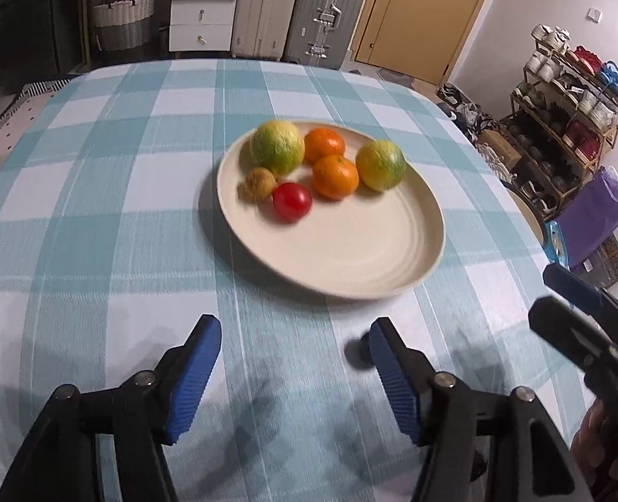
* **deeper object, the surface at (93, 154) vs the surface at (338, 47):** The surface at (338, 47).
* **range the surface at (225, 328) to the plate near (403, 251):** 0.176 m.
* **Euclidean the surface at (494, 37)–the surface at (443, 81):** 0.753 m.
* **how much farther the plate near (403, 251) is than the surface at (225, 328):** 0.075 m.
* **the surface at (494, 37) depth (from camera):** 1.675 m.
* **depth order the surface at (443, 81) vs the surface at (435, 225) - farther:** The surface at (443, 81).
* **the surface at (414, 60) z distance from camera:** 2.112 m.
